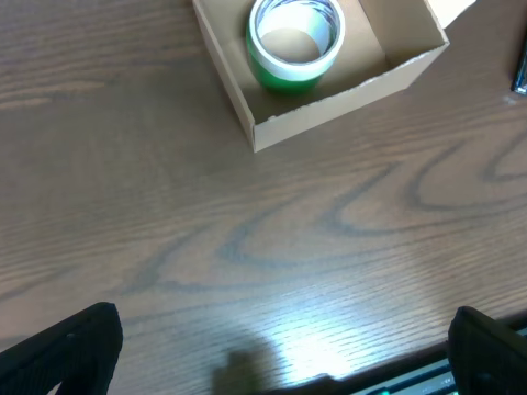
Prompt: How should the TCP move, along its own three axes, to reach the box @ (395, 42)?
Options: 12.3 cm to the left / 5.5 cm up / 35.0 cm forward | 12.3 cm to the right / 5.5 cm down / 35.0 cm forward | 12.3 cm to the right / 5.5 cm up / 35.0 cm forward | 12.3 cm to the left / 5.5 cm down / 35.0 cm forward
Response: 12.3 cm to the right / 5.5 cm up / 35.0 cm forward

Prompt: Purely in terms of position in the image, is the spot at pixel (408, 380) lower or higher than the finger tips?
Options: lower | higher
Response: lower

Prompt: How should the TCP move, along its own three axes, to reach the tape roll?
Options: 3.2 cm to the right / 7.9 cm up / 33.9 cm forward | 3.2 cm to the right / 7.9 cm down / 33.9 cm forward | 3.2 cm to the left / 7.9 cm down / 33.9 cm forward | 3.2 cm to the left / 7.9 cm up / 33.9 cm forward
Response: 3.2 cm to the right / 7.9 cm up / 33.9 cm forward

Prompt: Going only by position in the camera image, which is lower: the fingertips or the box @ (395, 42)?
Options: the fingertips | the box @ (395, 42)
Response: the fingertips

